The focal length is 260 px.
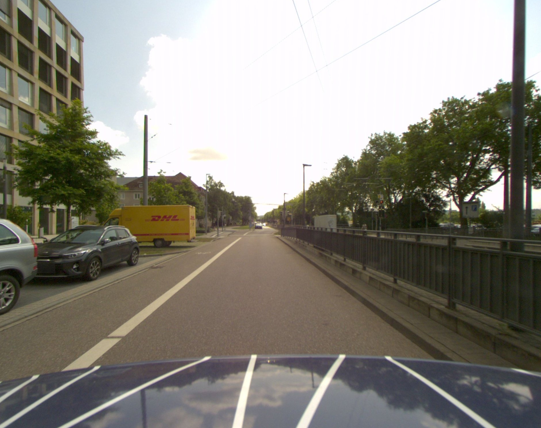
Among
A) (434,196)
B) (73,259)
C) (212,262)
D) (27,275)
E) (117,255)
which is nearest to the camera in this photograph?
(27,275)

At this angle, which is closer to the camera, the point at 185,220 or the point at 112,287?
the point at 112,287

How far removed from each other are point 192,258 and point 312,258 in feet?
19.0

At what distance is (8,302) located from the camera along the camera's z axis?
4.40 meters

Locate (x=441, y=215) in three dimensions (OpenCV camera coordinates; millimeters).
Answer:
(26334, 366, 42246)

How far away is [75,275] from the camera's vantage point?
639 cm

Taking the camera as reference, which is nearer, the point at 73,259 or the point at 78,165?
the point at 73,259

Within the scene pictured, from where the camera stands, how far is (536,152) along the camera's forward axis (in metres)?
28.5

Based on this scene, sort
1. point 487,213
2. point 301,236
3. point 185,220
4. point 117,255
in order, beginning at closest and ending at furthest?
point 117,255, point 301,236, point 185,220, point 487,213

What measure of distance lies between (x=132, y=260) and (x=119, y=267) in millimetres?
1056

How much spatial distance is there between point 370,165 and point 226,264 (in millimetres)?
42876

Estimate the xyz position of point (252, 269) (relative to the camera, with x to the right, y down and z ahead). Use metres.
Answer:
(-0.67, 2.06, 9.47)

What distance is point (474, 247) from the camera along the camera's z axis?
16.8 m

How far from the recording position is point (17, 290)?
457 cm

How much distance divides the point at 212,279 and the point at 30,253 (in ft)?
14.1

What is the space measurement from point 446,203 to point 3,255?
49166mm

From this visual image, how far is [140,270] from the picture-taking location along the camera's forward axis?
935cm

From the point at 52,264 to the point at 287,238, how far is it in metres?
18.6

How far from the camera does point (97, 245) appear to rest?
24.5 ft

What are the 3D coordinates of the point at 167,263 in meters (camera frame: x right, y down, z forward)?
(-4.55, 2.21, 11.15)

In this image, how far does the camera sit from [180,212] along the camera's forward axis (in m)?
16.8

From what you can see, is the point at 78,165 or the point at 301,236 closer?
the point at 78,165

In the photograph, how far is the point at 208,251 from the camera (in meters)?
15.5
